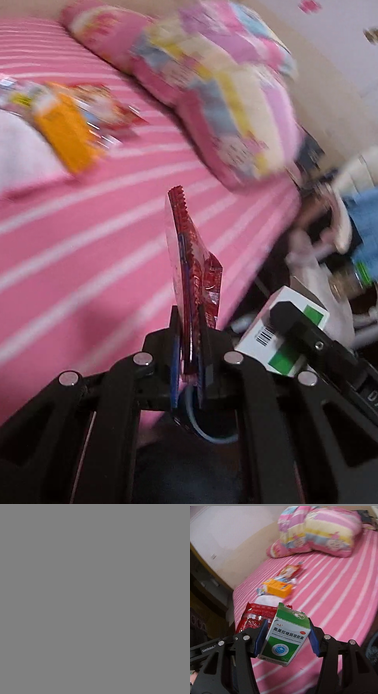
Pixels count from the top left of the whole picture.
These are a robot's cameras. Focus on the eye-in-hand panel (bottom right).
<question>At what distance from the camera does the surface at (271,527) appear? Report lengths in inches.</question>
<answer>Its depth is about 54.6 inches.</answer>
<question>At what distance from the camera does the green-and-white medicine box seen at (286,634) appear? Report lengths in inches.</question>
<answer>Its depth is about 3.5 inches.</answer>
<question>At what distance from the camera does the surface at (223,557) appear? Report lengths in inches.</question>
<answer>Its depth is about 46.5 inches.</answer>
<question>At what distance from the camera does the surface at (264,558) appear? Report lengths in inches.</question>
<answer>Its depth is about 63.4 inches.</answer>
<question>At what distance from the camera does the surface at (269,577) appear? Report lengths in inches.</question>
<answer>Its depth is about 29.1 inches.</answer>
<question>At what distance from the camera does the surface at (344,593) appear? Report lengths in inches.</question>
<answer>Its depth is about 11.3 inches.</answer>
